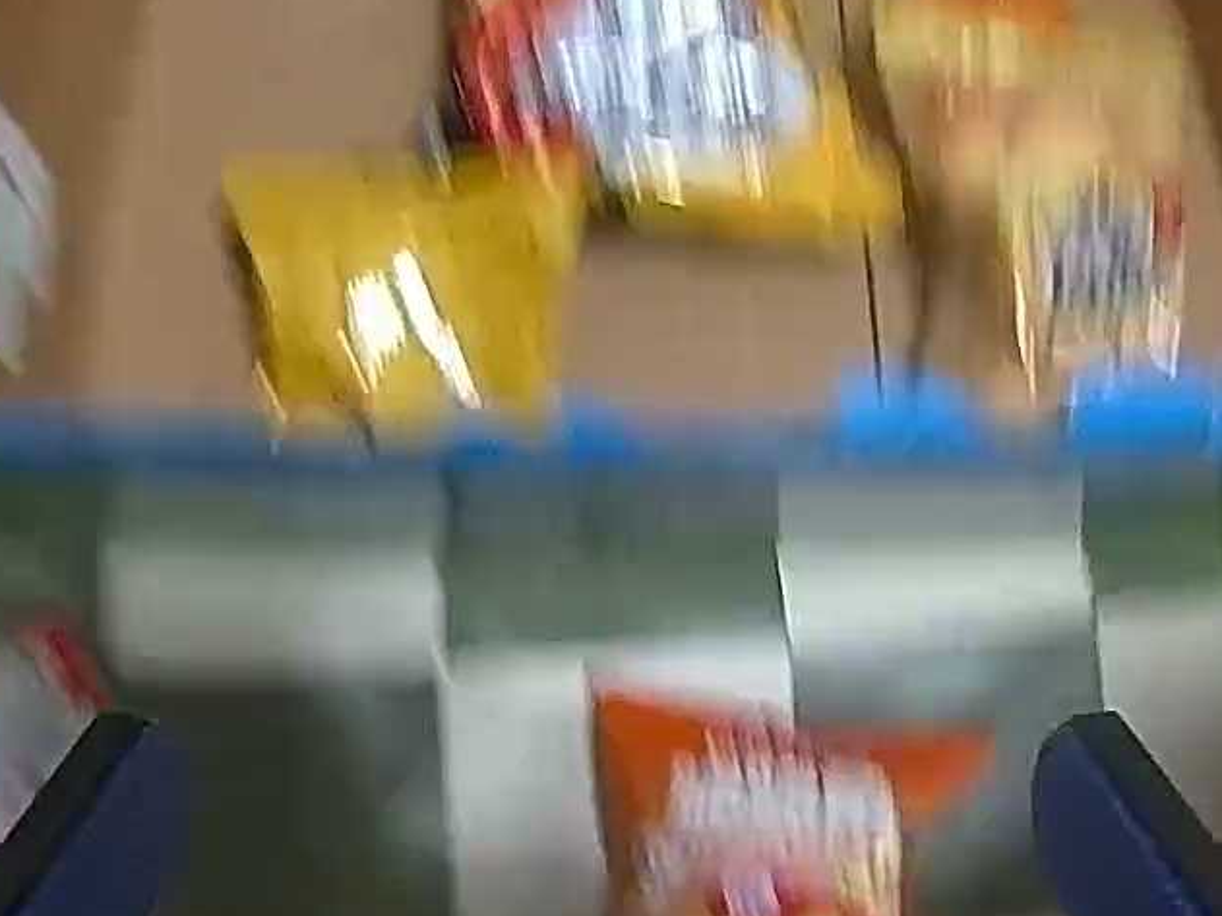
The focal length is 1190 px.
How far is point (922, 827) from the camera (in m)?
0.243
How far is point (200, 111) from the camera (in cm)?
28.3
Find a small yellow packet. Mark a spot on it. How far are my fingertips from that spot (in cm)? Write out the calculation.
Where the fingertips would meet: at (593, 711), depth: about 13.1 cm
Small yellow packet: at (403, 287), depth: about 24.0 cm
Ahead = object depth - fingertip depth = 24.0 - 13.1 = 10.9 cm
Right of the fingertips: about -3.9 cm
Down from the fingertips: about -5.8 cm
Distance = sqrt(ahead^2 + right^2 + down^2) = sqrt(10.9^2 + (-3.9)^2 + (-5.8)^2) = 12.9 cm
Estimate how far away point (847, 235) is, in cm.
27.9
